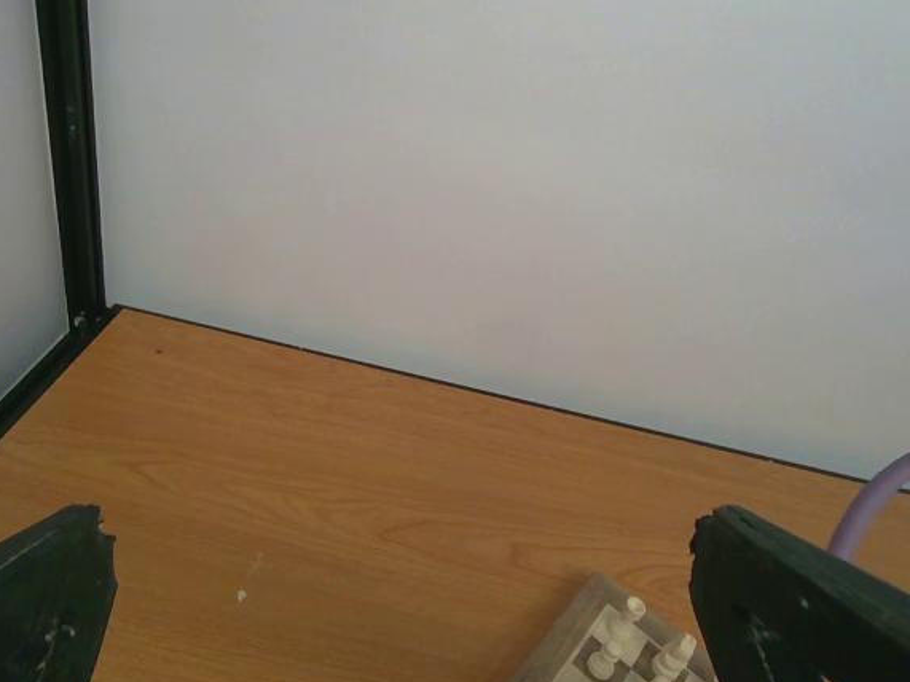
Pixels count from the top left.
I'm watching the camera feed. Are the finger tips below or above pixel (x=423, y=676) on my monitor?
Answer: above
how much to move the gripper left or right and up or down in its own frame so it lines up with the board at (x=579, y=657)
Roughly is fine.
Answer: right by 12 cm, down by 30 cm
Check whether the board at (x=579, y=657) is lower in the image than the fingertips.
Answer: yes
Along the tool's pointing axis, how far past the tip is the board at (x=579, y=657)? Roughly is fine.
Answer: 21 cm
